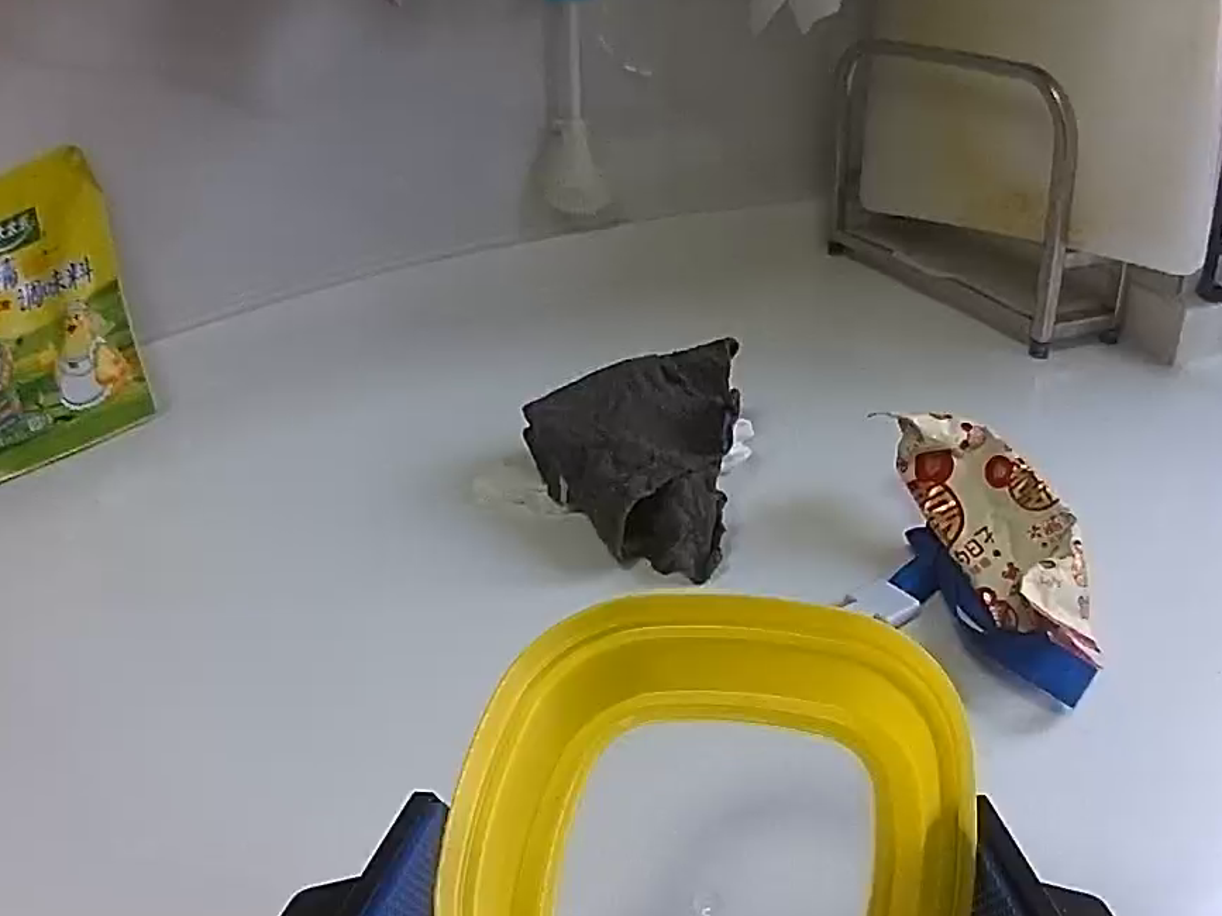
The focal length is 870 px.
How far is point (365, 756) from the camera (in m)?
0.244
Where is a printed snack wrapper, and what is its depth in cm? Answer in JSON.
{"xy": [977, 492], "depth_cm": 29.8}
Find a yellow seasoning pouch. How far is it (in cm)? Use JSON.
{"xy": [30, 314], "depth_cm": 37.0}
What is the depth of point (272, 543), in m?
0.332
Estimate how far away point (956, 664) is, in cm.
27.4
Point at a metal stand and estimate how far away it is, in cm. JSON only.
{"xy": [1008, 282], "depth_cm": 49.2}
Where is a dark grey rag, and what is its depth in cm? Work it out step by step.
Position in the image: (632, 441)
Opposite edges: (525, 437), (721, 461)
Apparent size = √((721 - 525)² + (461 - 437)²) = 197 px
Actual size ≈ 7.8 cm
Depth = focal length · actual size / apparent size = 870 · 7.8 / 197 = 34.4 cm
